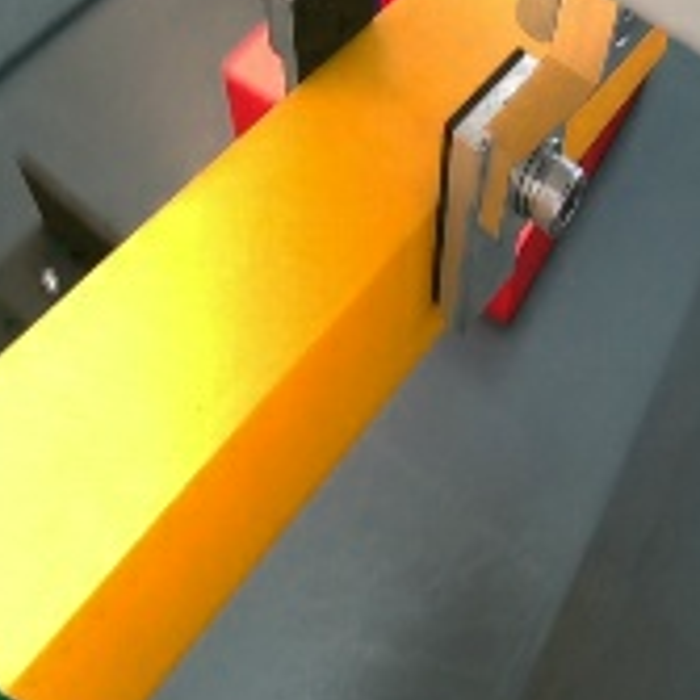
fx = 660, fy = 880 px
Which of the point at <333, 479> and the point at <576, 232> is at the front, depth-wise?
point at <333, 479>

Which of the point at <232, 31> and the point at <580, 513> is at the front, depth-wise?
point at <580, 513>

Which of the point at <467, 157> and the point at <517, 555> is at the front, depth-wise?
point at <467, 157>

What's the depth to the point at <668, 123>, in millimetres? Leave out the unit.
482

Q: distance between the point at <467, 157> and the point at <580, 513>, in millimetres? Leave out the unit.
276

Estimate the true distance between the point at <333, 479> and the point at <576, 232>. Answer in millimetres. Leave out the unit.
211

